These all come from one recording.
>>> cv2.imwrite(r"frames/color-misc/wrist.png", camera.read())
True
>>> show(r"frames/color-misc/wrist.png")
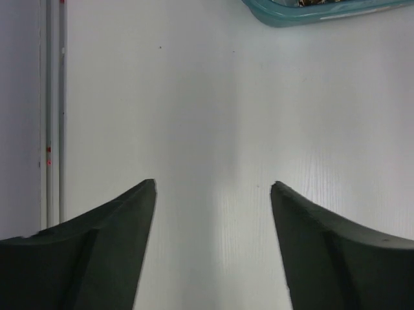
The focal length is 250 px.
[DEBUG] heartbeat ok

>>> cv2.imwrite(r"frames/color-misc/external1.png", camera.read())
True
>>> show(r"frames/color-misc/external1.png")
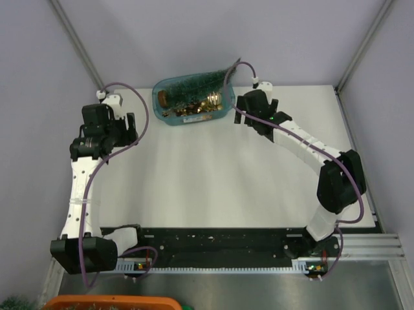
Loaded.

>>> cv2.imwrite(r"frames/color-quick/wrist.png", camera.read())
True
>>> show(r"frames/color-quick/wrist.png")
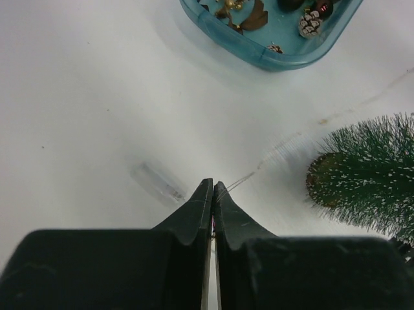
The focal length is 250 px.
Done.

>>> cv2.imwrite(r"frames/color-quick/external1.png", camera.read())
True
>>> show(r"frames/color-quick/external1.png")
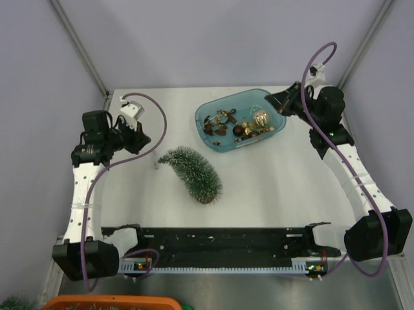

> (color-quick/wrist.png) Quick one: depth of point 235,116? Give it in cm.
40.9 cm.
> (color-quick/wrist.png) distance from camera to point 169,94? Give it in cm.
Around 40.9 cm.
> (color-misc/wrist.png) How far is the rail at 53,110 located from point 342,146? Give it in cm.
It's about 44.9 cm.
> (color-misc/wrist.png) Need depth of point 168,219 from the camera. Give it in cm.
I'd say 38.4 cm.
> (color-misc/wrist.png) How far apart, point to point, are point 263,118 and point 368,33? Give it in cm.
I get 21.1 cm.
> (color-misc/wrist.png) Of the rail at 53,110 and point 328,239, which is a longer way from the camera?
The rail at 53,110 is the farther one.
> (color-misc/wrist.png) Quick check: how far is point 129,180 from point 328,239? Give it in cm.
The distance is about 34.8 cm.
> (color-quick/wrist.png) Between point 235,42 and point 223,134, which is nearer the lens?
That would be point 235,42.
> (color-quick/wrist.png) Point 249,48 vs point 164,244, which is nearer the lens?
It looks like point 164,244 is nearer.
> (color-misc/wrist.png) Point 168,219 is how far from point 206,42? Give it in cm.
Just about 27.7 cm.
